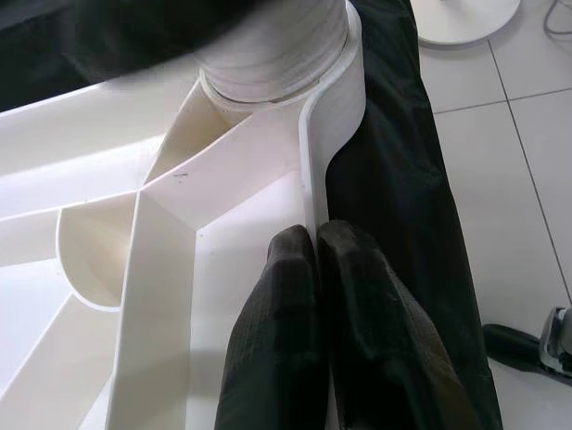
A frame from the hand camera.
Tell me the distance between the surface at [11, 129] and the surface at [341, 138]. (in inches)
The direct distance between the surface at [11, 129] and the surface at [341, 138] works out to 6.4 inches.

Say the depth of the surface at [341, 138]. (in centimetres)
In camera coordinates, the surface at [341, 138] has a depth of 13.2 centimetres.

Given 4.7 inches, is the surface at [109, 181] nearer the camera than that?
no

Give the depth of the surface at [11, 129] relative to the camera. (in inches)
The z-distance from the camera to the surface at [11, 129] is 7.2 inches.

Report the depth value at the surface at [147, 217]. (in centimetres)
The surface at [147, 217] is at a depth of 13.1 centimetres.

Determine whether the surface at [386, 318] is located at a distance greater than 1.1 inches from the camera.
yes

